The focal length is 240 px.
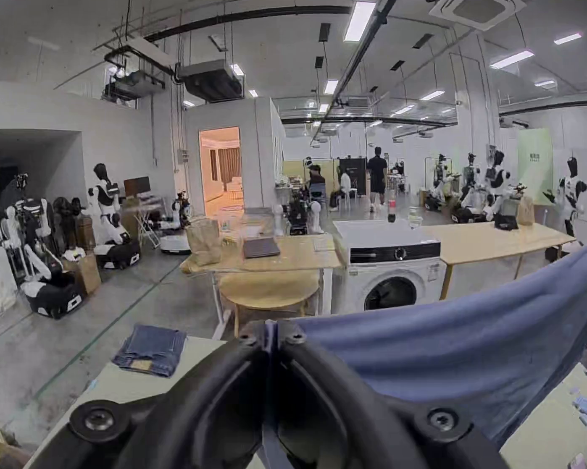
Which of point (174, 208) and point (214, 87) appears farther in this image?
point (214, 87)

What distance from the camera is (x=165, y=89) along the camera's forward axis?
14.862 ft

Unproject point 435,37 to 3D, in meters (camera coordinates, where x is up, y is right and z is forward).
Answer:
(5.681, 4.502, 4.711)

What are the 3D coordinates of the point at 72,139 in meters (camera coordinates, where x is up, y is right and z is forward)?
(1.750, -4.151, 2.949)

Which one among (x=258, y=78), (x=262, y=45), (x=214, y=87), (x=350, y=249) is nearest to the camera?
(x=350, y=249)

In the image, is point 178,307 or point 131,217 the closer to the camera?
point 178,307

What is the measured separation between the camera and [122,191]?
422.7cm

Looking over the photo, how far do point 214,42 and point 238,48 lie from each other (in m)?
0.860

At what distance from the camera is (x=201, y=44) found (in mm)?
5042

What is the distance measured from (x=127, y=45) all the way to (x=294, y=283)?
437.1cm

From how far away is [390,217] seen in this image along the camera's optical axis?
171.1 centimetres

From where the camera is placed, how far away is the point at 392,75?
7627 millimetres

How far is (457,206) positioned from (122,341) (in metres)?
6.156

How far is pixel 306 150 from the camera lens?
7.926 meters

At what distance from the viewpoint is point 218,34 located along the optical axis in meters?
4.769

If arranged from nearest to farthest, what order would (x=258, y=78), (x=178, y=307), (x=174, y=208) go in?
(x=178, y=307) → (x=174, y=208) → (x=258, y=78)

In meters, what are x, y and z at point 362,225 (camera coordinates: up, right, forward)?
(0.062, 0.498, 1.689)

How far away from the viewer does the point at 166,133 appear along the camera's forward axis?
4935 millimetres

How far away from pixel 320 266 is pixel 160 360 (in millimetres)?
928

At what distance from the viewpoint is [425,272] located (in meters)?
1.299

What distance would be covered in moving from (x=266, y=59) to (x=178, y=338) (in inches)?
343.09

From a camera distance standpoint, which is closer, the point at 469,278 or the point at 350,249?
the point at 350,249

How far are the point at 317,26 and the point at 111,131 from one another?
19.539 ft
